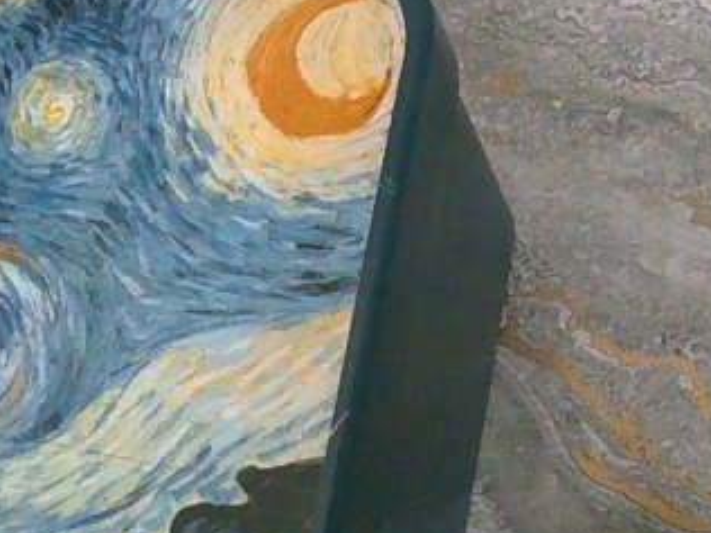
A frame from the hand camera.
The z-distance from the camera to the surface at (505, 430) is 16.3cm.
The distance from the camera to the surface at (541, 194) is 17.4cm.
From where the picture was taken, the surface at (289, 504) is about 9.9cm away.
